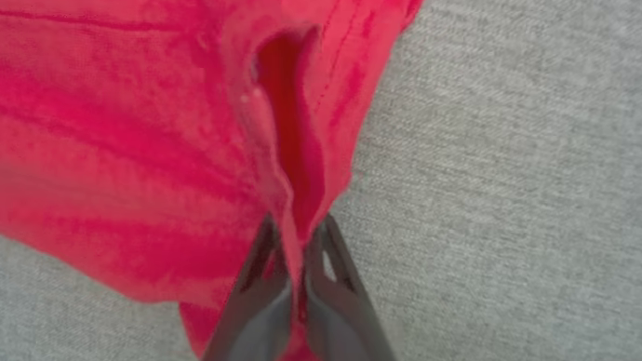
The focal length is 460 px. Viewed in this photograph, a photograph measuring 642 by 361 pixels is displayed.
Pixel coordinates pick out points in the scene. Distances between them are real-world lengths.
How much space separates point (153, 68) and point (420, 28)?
0.07m

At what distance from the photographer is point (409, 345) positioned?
0.426ft

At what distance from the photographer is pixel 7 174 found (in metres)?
0.12

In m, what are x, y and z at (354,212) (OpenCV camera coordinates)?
(0.009, 0.009, 0.126)

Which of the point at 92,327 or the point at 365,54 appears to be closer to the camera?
the point at 365,54

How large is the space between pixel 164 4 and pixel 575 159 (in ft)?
0.37

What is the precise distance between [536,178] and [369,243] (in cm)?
4.6

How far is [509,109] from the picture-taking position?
121mm

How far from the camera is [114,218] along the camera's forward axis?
0.12 meters

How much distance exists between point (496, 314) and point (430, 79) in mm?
65

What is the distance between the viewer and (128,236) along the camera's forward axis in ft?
0.40

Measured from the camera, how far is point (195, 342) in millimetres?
128

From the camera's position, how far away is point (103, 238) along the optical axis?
123 mm

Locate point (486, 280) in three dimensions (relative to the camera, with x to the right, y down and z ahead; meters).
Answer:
(0.044, 0.027, 0.126)

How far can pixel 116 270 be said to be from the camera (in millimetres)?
124

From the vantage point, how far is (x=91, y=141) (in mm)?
117

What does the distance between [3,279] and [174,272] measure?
0.06 m

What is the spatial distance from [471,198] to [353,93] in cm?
4.2

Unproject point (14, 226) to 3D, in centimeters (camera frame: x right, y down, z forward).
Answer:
(-8.9, 1.4, 12.5)
